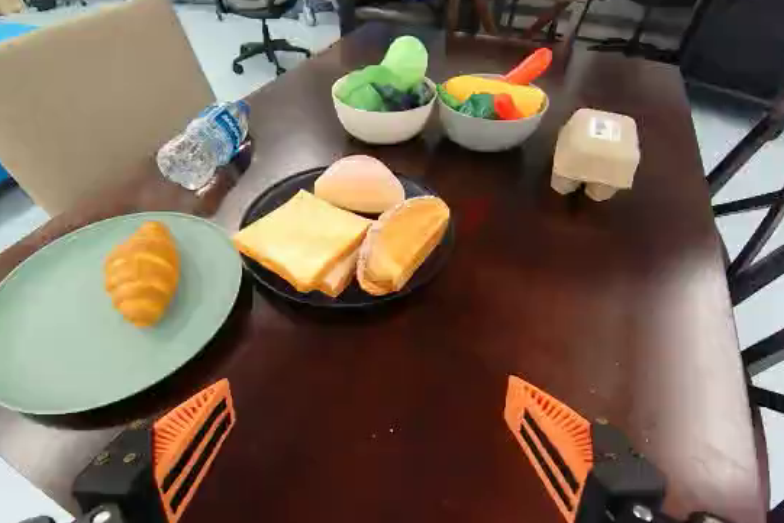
Width across the croissant, please.
Options: 4.2 centimetres | 8.4 centimetres
Answer: 8.4 centimetres
What distance separates the bread slice at column 307, row 233 from the camera?
Options: 53.5 centimetres | 37.5 centimetres
Answer: 37.5 centimetres
Tell me how far into the scene the black plate at column 286, row 291 sits, measured from the camera.
Options: 77.9 centimetres | 35.9 centimetres | 16.6 centimetres
Answer: 35.9 centimetres
